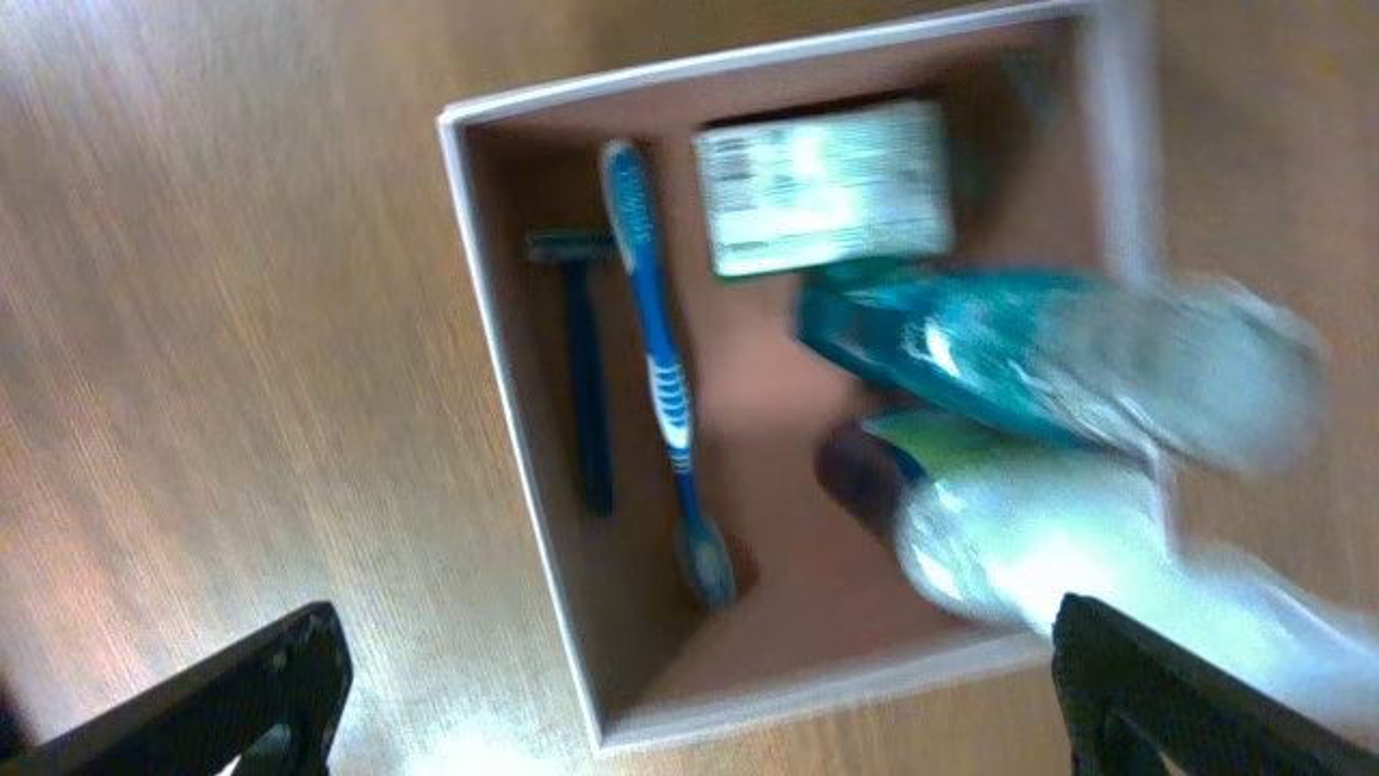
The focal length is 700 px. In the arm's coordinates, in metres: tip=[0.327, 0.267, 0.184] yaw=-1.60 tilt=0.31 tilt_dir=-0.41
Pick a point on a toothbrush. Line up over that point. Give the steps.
Toothbrush: at (701, 548)
Spot straight below the gripper: (630, 400)
Offset right in the picture ≈ 0.028 m
Offset up in the picture ≈ -0.062 m
Picture right, in the arm's axes = (cos(yaw), sin(yaw)) = (cos(-1.60), sin(-1.60)) = (-0.029, -1.000)
Picture up, in the arm's axes = (-sin(yaw), cos(yaw)) = (1.000, -0.029)
Move = offset right · picture right + offset up · picture up = 0.028 · (-0.029, -1.000) + (-0.062) · (1.000, -0.029) = (-0.063, -0.026) m
New position = tip + move = (0.327, 0.267) + (-0.063, -0.026) = (0.264, 0.241) m
Length of the move = √((-0.063)² + (-0.026)²) = 0.068 m
Lined up before moving (within 0.02 m)? 0.068 ≥ 0.02, so no
